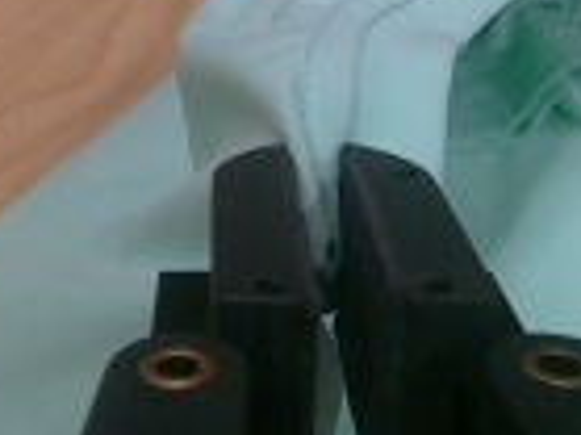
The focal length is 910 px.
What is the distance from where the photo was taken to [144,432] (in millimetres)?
65

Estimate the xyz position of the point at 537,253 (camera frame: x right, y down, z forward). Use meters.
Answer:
(0.053, 0.008, 0.204)

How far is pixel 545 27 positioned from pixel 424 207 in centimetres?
14.6

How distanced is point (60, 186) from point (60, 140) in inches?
0.53

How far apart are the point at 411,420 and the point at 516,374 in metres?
0.011

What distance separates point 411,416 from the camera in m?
0.079

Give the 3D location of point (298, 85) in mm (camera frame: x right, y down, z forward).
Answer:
(1, -18, 121)

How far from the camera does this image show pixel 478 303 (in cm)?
7.8

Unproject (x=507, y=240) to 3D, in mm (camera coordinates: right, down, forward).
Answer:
(47, 5, 205)

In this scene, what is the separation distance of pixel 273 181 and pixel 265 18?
0.047 m

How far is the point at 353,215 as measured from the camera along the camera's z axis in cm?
9.6

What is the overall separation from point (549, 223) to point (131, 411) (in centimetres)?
15.7

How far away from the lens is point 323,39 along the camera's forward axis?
0.130 meters

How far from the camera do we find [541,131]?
0.218 m

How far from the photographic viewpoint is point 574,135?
8.61 inches

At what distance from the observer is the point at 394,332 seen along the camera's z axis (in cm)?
7.9

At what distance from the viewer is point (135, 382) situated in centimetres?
7.0
